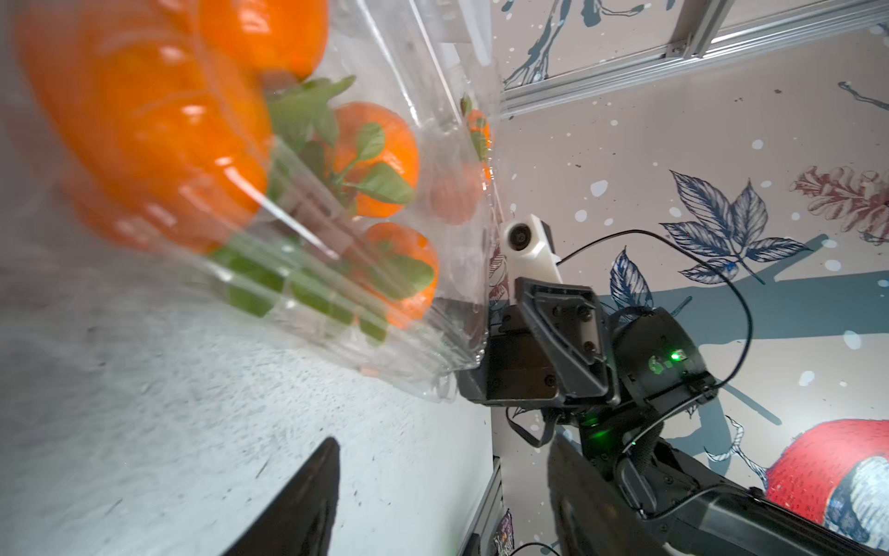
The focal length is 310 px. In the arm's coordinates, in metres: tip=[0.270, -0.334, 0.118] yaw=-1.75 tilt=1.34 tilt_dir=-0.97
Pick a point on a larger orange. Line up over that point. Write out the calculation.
Larger orange: pixel (165, 130)
Where the gripper would land: (202, 429)
Offset right in the picture ≈ -0.065 m
Offset up in the picture ≈ 0.069 m
Picture right, in the arm's axes = (cos(yaw), sin(yaw)) = (cos(-1.75), sin(-1.75)) = (-0.178, -0.984)
Picture up, in the arm's axes = (-sin(yaw), cos(yaw)) = (0.984, -0.178)
Move = offset right × picture right + offset up × picture up = -0.065 × (-0.178, -0.984) + 0.069 × (0.984, -0.178) = (0.079, 0.052) m
Goal = tip + move = (0.270, -0.334) + (0.079, 0.052) = (0.349, -0.282) m
Length of the move = √(0.079² + 0.052²) = 0.095 m
Lined up before the move (within 0.02 m)? 0.095 ≥ 0.02, so no
